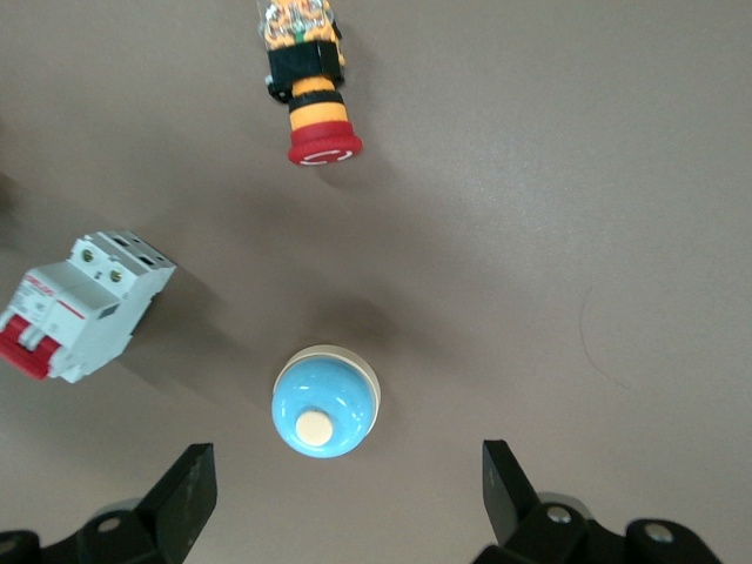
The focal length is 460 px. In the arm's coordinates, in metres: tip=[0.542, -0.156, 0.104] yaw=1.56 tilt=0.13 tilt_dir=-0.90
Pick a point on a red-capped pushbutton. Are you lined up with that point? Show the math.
Red-capped pushbutton: at (309, 85)
Spot straight below the gripper: (376, 348)
Gap right in the picture ≈ -0.029 m
Gap up in the picture ≈ 0.142 m
Picture right, in the arm's axes = (cos(yaw), sin(yaw)) = (cos(1.56), sin(1.56)) = (0.011, 1.000)
Picture up, in the arm's axes = (-sin(yaw), cos(yaw)) = (-1.000, 0.011)
Move = gap right * picture right + gap up * picture up = -0.029 * (0.011, 1.000) + 0.142 * (-1.000, 0.011) = (-0.142, -0.027) m
Target = tip + move = (0.542, -0.156) + (-0.142, -0.027) = (0.400, -0.183) m
Length of the move = sqrt((-0.142)^2 + (-0.027)^2) = 0.145 m
Lined up (within 0.02 m)? 0.145 >= 0.02, so no
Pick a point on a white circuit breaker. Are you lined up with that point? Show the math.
White circuit breaker: at (76, 309)
Spot straight below the gripper: (376, 348)
Gap right in the picture ≈ -0.136 m
Gap up in the picture ≈ 0.039 m
Picture right, in the arm's axes = (cos(yaw), sin(yaw)) = (cos(1.56), sin(1.56)) = (0.011, 1.000)
Picture up, in the arm's axes = (-sin(yaw), cos(yaw)) = (-1.000, 0.011)
Move = gap right * picture right + gap up * picture up = -0.136 * (0.011, 1.000) + 0.039 * (-1.000, 0.011) = (-0.040, -0.136) m
Target = tip + move = (0.542, -0.156) + (-0.040, -0.136) = (0.502, -0.292) m
Length of the move = sqrt((-0.040)^2 + (-0.136)^2) = 0.142 m
Lined up (within 0.02 m)? 0.142 >= 0.02, so no
